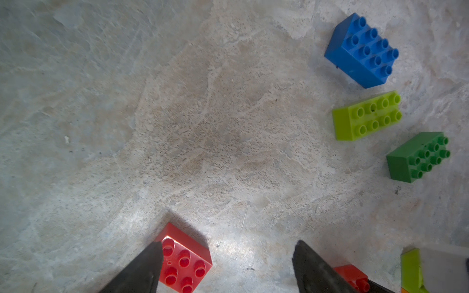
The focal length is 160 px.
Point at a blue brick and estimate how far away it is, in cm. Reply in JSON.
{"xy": [362, 53], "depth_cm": 14.6}
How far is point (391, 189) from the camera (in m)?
0.201
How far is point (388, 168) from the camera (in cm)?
19.6
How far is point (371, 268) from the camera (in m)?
0.205
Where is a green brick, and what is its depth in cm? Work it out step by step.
Position in the image: (360, 119)
Opposite edges: (334, 128), (398, 107)
Size in pixels = sqrt((398 - 334)^2 + (128 - 107)^2) = 67 px
Actual size ≈ 6.6 cm
Depth = focal length * actual size / size in pixels = 160 * 6.6 / 67 = 15.8 cm
